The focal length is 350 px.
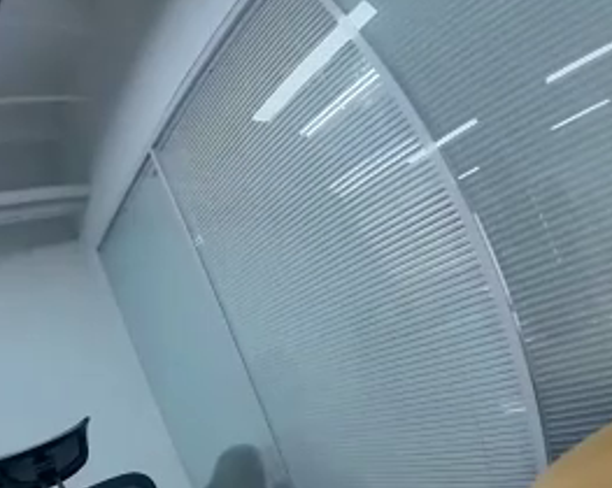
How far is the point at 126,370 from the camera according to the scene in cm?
219.0

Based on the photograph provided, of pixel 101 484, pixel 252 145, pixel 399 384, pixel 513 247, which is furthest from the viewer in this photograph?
pixel 252 145

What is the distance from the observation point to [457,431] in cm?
102.4

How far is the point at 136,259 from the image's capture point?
7.025 feet

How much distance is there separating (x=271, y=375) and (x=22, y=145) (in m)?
2.509

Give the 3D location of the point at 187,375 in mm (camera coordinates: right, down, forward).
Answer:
(-690, 753, 1900)

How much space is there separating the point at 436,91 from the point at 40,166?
2812 mm

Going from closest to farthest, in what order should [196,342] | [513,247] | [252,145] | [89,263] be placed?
[513,247] → [252,145] → [196,342] → [89,263]

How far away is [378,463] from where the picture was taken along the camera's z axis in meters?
1.183

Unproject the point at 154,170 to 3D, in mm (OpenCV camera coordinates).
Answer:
(-805, -443, 1920)

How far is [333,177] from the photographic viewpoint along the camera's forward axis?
128.7 centimetres

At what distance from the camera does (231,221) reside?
5.240 feet

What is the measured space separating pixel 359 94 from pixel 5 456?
149.6cm

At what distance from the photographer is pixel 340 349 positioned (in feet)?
4.219

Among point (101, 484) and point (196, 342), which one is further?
point (196, 342)

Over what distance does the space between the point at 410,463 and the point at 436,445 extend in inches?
5.27

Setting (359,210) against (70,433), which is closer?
(70,433)

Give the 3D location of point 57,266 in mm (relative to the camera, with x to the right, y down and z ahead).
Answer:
(-1860, 49, 2312)

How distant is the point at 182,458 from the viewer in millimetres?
2033

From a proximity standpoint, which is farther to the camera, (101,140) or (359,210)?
(101,140)

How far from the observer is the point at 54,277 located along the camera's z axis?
224.9cm

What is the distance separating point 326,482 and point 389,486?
0.313m

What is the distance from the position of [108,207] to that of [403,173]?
193.5 centimetres
